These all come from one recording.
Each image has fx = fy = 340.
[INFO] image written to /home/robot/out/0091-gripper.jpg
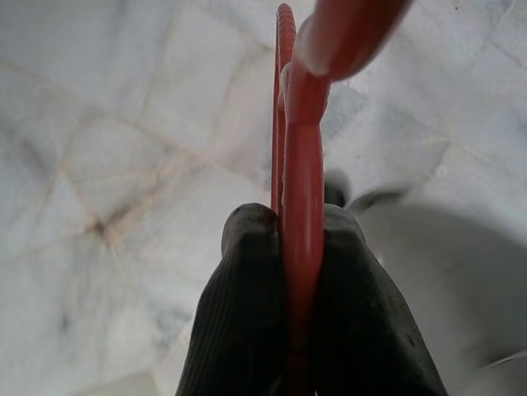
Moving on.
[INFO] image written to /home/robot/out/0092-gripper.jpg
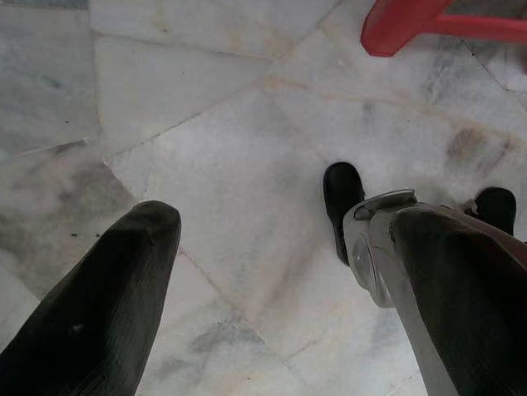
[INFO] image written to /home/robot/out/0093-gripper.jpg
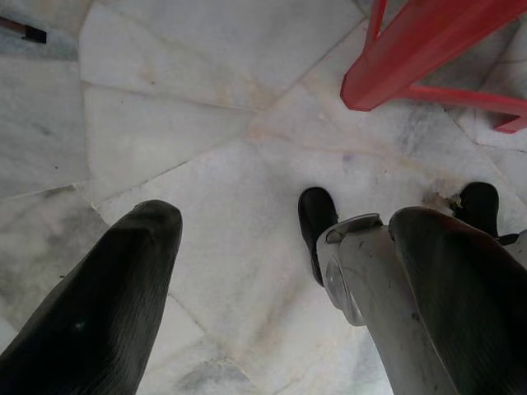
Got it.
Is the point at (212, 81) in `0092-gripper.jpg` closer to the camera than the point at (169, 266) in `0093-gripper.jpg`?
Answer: Nope.
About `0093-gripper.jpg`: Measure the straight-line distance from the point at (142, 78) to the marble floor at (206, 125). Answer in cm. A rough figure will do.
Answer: 15 cm.
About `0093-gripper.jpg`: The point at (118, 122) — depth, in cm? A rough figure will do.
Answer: 64 cm.
